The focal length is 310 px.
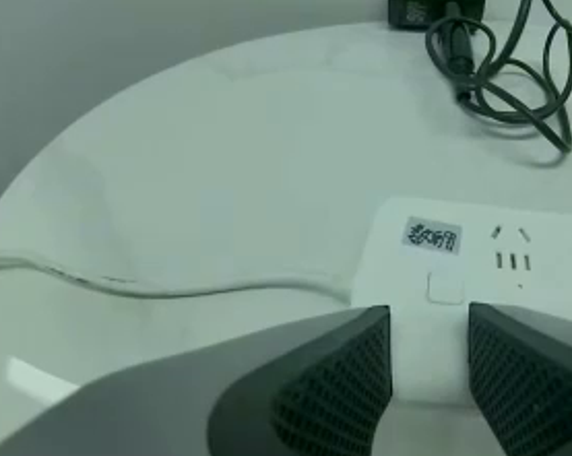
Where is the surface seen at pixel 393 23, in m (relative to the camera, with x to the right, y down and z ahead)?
(0.108, -0.239, 0.301)

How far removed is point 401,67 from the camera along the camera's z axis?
0.263m

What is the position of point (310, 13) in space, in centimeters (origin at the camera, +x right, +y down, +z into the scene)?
(1.2, -28.9, 37.7)

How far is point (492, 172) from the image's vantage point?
16.5 centimetres

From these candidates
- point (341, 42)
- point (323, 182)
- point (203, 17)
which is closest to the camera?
point (323, 182)

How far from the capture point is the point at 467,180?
165 millimetres

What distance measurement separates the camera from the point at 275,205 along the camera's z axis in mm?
199

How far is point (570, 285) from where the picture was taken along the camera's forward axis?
0.318 ft

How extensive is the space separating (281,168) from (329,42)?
0.668 ft

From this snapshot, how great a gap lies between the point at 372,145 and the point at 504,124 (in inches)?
4.25

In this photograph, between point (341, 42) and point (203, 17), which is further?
point (203, 17)

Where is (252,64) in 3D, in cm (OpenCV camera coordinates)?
(-4.5, -16.6, 31.8)

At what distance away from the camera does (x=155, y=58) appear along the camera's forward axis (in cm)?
51.5

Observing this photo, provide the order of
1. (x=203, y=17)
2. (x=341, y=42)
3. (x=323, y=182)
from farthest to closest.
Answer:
(x=203, y=17) → (x=341, y=42) → (x=323, y=182)

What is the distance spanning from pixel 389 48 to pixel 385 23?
81 mm

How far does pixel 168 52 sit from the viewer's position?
1.635 ft

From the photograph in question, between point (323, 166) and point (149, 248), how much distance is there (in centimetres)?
12.2

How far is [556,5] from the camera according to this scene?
0.770 ft

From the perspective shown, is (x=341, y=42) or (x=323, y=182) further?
(x=341, y=42)

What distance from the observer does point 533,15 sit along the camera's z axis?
260mm

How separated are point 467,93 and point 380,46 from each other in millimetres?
137

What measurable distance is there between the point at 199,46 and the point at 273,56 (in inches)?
8.78
